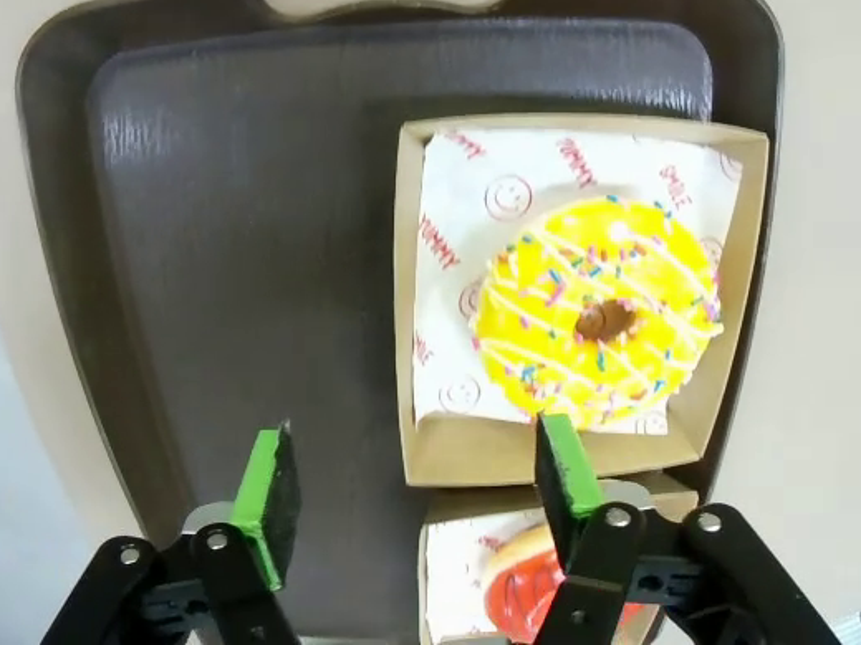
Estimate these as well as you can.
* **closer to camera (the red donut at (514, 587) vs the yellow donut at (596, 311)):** the yellow donut
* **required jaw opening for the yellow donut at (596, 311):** 3.7 inches
